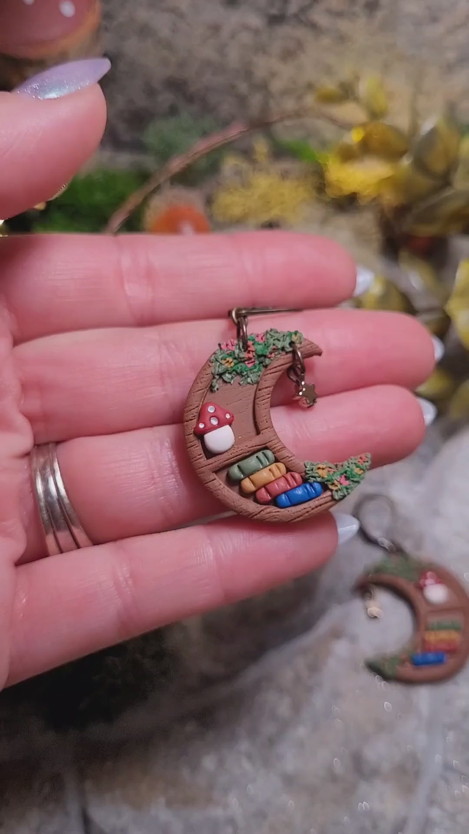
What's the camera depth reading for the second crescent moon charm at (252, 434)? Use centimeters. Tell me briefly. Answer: The camera is 20.1 cm from the second crescent moon charm at (252, 434).
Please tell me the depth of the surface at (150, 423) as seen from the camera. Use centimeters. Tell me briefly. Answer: It's roughly 21.4 cm from the lens.
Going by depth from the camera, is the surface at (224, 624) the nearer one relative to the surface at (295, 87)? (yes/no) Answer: yes
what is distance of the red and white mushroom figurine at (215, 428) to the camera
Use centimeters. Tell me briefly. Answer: The depth is 19.6 cm.
